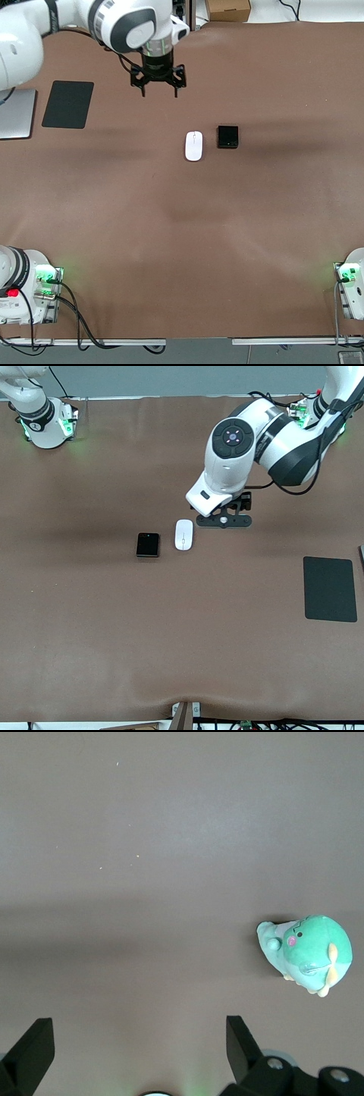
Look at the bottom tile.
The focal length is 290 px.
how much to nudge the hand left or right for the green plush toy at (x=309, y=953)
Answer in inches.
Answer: right: 9.8in
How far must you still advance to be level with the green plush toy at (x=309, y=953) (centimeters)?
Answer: 29.1cm
